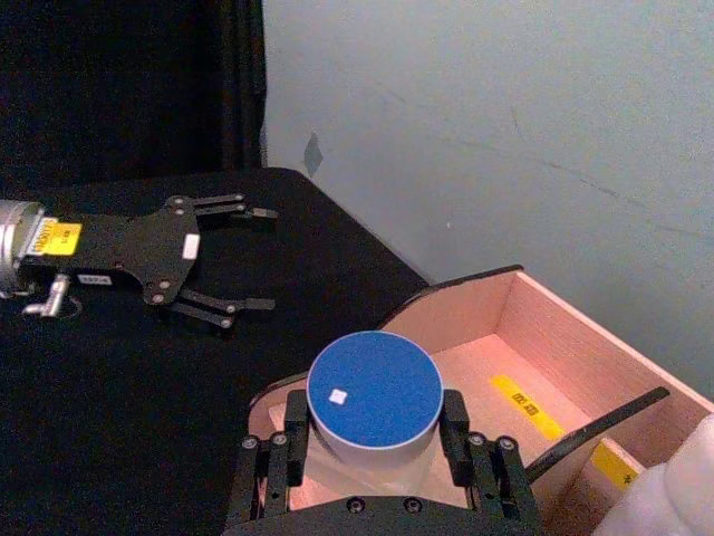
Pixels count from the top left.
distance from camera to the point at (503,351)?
Maybe 304 mm.
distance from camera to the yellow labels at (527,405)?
Maybe 264 mm.
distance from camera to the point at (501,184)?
Maybe 406 mm.
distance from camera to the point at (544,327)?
Maybe 278 mm.
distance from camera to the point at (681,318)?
Maybe 296 mm.
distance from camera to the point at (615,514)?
Maybe 149 mm.
